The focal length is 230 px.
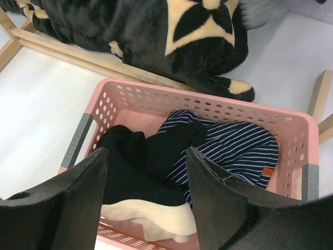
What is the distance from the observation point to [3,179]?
0.365m

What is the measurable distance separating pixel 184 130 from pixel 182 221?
0.107m

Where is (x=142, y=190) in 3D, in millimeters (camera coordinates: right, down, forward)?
(-28, 76, 265)

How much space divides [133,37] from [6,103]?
0.296m

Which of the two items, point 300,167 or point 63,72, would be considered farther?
point 63,72

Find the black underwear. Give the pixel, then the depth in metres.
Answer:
(131, 178), 0.267 metres

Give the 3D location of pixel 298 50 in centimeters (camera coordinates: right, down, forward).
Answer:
(24.3, -13.8, 44.4)

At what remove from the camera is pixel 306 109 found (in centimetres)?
39.3

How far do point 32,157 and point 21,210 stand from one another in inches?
15.39

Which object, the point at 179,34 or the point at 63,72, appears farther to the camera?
the point at 63,72

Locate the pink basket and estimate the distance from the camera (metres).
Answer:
(211, 100), 0.319 metres

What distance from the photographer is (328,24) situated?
18.38 inches

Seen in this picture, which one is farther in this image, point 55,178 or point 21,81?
point 21,81

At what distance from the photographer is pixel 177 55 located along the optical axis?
0.301 m

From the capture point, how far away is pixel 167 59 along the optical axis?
12.38 inches

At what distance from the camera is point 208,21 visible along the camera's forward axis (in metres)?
0.284

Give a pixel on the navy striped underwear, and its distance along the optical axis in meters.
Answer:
(238, 149), 0.330 meters

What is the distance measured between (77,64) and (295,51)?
1.364 ft

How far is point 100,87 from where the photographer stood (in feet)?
1.095

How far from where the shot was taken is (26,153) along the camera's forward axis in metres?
0.384
